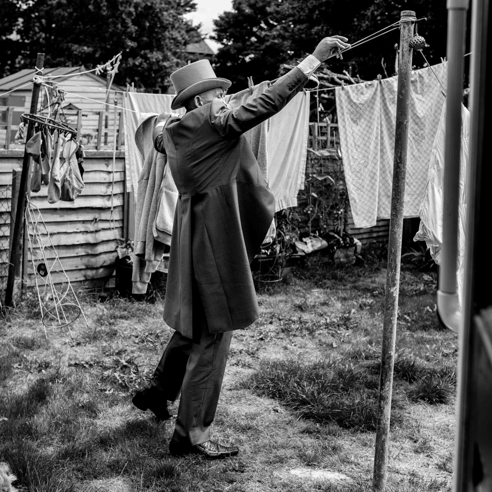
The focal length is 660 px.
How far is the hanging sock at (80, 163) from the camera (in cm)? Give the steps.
Edges: (78, 144), (82, 180)
Real span ~ 31.9 cm
Apparent span = sqrt((82 - 78)**2 + (180 - 144)**2) = 36 px
Depth = focal length * real span / apparent span = 660 * 31.9 / 36 = 584.8 cm
